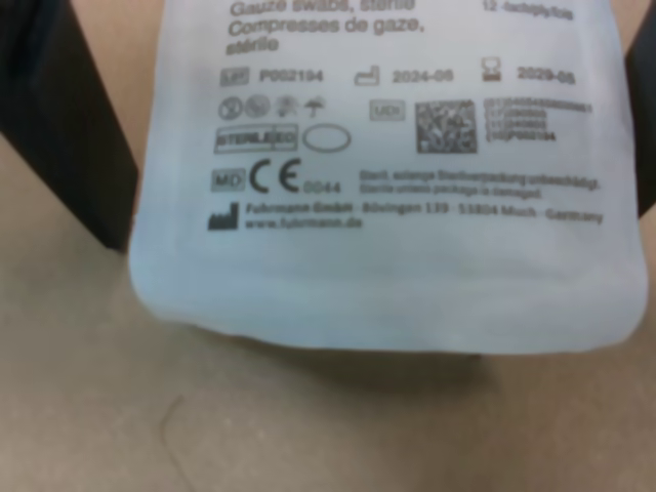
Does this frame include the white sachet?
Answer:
yes
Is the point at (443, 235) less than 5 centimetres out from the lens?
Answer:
no
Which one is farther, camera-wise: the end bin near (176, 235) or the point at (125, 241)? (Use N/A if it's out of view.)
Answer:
N/A
